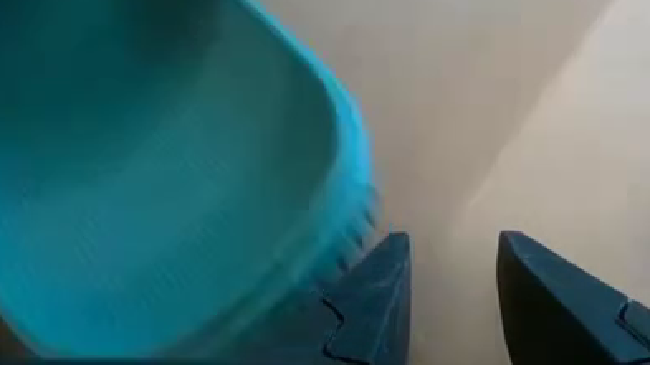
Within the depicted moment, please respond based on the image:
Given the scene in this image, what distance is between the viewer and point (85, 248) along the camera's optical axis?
14.0 centimetres

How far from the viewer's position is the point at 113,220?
14.3cm

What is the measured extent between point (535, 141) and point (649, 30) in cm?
5.0

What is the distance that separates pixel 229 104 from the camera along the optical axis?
0.151 meters

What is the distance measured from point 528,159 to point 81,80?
0.427 feet

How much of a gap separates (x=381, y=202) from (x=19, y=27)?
0.128 metres

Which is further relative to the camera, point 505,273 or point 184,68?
point 184,68

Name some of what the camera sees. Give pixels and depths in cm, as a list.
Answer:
- dark green slide (108, 149): 15.5 cm

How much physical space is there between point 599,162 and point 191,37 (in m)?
0.120

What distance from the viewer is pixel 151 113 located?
157 mm

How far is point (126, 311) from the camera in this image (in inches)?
5.02

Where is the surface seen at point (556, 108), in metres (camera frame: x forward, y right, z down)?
(0.137, 0.062, -0.020)

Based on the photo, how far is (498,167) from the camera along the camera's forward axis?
0.438 feet

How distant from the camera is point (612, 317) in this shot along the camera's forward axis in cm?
6.7

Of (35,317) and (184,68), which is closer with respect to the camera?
(35,317)

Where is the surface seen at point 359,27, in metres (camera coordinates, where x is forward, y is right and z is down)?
(0.158, 0.011, -0.046)

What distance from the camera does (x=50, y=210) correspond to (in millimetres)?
148

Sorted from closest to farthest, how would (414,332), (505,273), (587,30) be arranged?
(505,273)
(414,332)
(587,30)
